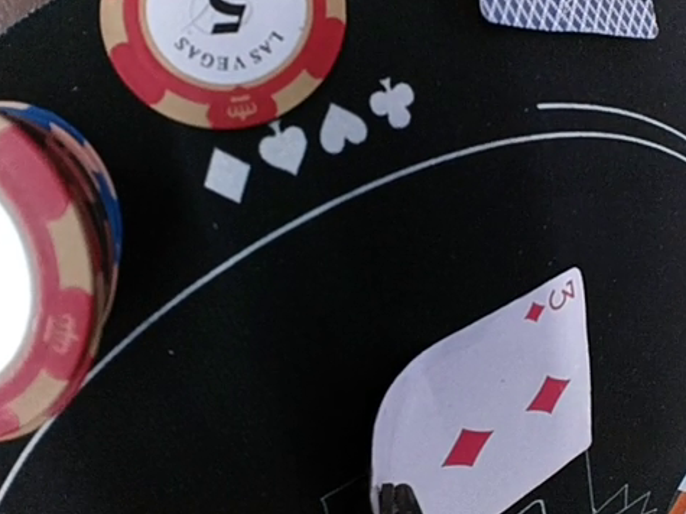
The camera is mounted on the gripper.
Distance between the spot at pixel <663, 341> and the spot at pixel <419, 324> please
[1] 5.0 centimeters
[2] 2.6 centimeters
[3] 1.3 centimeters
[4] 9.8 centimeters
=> 4
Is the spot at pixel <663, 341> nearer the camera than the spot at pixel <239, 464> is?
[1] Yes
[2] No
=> 2
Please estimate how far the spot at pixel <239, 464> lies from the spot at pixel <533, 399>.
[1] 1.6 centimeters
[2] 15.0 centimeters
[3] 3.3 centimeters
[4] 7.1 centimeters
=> 4
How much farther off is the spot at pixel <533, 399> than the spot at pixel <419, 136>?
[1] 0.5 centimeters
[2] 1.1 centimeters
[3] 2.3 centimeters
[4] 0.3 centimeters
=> 3
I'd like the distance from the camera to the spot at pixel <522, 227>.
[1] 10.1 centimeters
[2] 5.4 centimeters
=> 1
